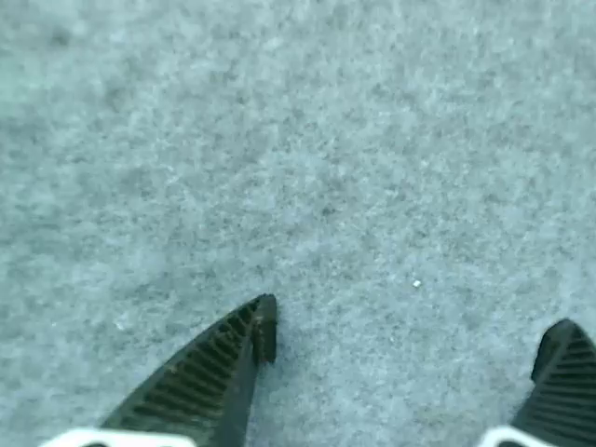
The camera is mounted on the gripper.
Question: What's the depth of the surface at column 129, row 351 in this frame? Use centimeters.
Answer: 11.4cm

Question: closer one? the surface at column 248, row 346 / the surface at column 479, row 108
Answer: The surface at column 248, row 346

Question: Distance of the surface at column 410, row 75 from the lens? Use centimeters.
Answer: 12.1cm

Question: What's the depth of the carpet near column 326, row 140 in this frame? Use centimeters.
Answer: 11.9cm

Question: Find the distance between the surface at column 125, row 249 and the camera. Use centimeters.
Answer: 11.3cm

Question: Could you estimate how far the surface at column 445, row 209 is from the camera? Use centimeters.
Answer: 12.4cm

